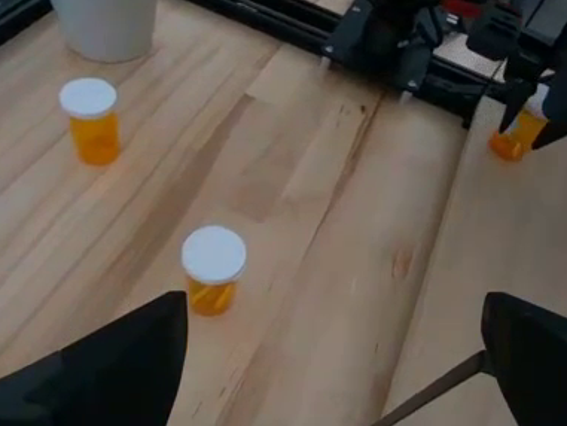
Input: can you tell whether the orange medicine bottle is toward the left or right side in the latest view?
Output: left
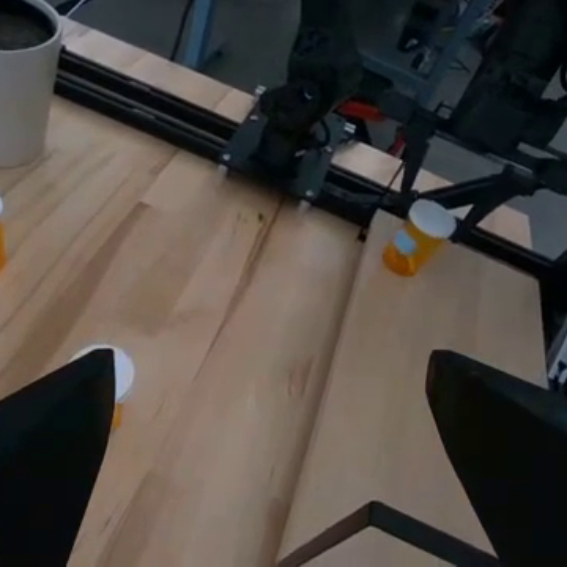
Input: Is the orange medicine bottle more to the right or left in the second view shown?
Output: right
